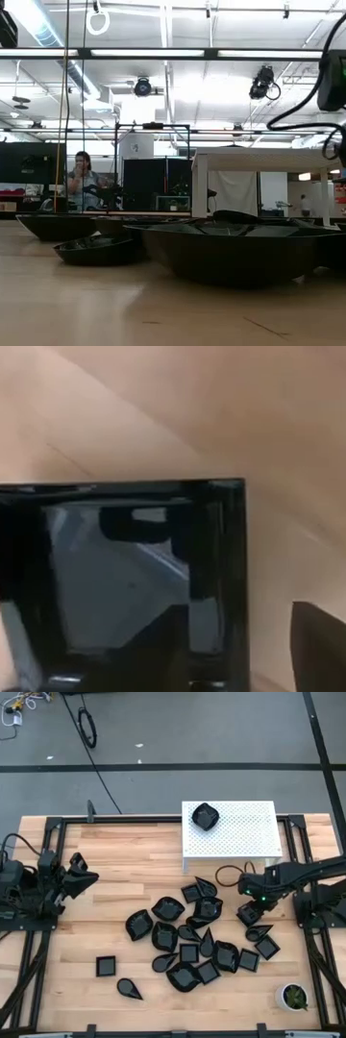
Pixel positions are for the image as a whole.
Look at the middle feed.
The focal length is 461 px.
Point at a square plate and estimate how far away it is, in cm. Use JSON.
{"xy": [113, 591], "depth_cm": 12.4}
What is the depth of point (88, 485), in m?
0.115
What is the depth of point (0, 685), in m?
0.147
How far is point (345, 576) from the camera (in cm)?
11.4
